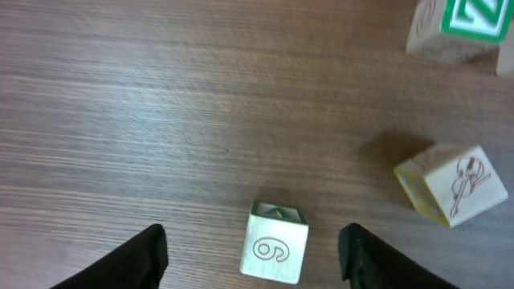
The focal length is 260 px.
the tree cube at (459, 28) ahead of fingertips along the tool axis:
6.3cm
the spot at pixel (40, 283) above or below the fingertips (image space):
below
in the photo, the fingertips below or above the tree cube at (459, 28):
below
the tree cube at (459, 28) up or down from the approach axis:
up
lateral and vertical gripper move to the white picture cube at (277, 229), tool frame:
1.0cm to the right and 2.2cm down
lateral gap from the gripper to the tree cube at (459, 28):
9.6cm to the right
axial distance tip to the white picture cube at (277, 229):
2.7cm
